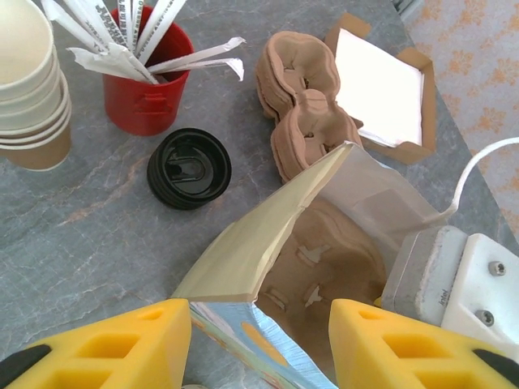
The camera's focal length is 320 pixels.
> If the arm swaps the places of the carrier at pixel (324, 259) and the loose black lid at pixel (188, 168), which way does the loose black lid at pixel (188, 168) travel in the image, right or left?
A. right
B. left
A.
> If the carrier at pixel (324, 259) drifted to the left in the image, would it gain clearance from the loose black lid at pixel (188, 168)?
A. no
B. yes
A.
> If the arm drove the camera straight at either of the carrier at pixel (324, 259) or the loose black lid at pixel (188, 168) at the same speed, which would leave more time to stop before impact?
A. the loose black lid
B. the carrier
A.
